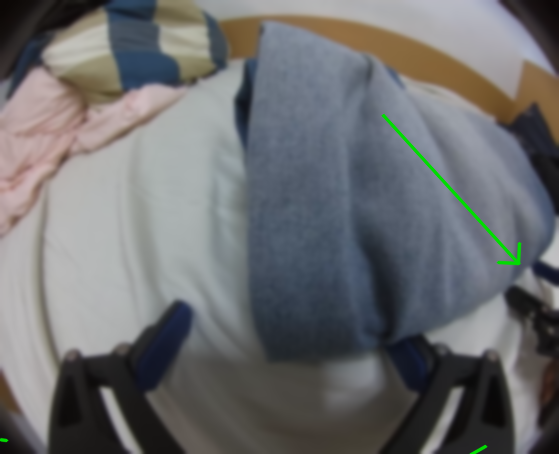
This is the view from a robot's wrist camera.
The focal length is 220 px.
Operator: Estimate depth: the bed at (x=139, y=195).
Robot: approximately 164 millimeters
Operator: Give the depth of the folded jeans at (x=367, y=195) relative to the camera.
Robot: approximately 62 millimeters
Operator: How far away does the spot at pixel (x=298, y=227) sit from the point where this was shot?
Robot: approximately 60 millimeters
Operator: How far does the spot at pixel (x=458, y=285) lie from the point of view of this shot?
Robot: approximately 66 millimeters
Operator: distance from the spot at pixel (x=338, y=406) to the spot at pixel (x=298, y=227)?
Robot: approximately 88 millimeters
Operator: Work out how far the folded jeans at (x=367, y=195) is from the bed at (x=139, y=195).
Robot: approximately 188 millimeters
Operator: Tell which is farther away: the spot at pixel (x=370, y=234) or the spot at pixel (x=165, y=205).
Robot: the spot at pixel (x=165, y=205)
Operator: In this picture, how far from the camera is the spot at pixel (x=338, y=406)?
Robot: approximately 76 millimeters
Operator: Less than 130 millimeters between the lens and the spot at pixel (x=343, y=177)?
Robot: yes
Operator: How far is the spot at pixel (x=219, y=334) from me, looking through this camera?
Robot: approximately 99 millimeters
